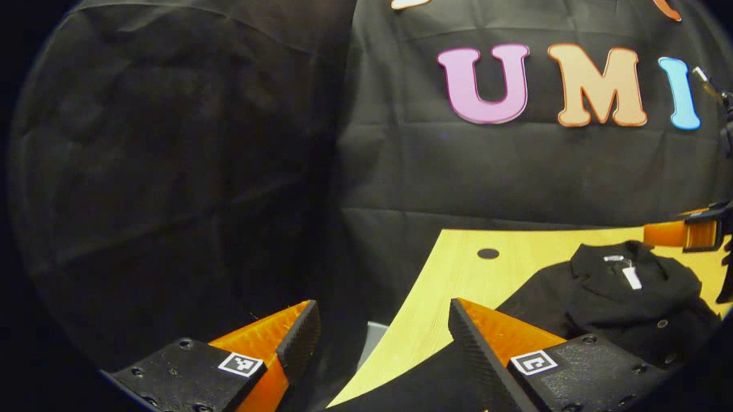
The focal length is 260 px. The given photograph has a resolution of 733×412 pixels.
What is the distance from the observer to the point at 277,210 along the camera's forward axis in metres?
0.561

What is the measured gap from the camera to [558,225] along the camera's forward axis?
0.662m

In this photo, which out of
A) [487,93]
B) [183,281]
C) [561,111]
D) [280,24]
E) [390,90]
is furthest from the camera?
[390,90]

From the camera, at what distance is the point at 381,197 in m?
0.950

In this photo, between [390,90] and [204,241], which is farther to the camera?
[390,90]

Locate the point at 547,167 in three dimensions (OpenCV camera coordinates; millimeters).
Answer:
(552, -120, 630)

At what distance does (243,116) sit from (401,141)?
588mm

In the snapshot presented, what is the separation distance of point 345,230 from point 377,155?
35.5 cm

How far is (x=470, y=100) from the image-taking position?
69.7 centimetres

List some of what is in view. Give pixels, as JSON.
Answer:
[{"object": "spread sleeve", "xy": [402, 405]}]

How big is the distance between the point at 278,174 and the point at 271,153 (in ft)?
0.198

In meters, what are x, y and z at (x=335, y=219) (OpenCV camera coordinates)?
(-0.118, 0.059, 0.972)

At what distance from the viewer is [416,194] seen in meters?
0.901

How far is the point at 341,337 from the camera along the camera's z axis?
0.857 m

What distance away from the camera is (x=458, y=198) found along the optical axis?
32.54 inches

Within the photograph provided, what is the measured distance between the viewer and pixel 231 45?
326 millimetres

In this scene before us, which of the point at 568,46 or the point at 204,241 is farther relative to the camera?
the point at 568,46

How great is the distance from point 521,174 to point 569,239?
0.288 m
